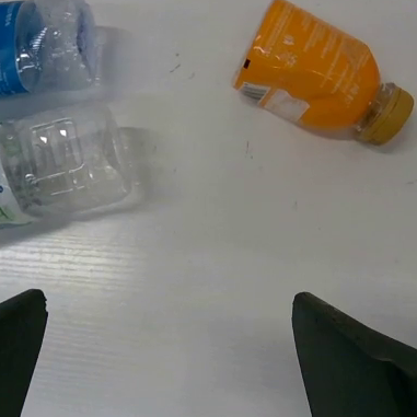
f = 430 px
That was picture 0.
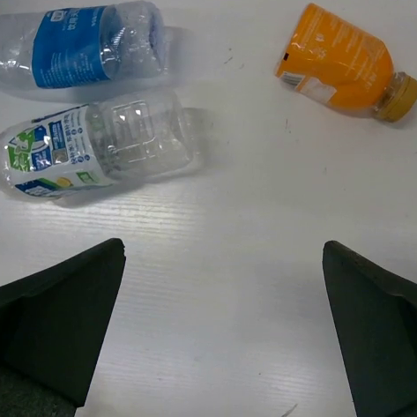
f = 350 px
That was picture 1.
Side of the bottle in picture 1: right.
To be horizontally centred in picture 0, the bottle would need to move left.
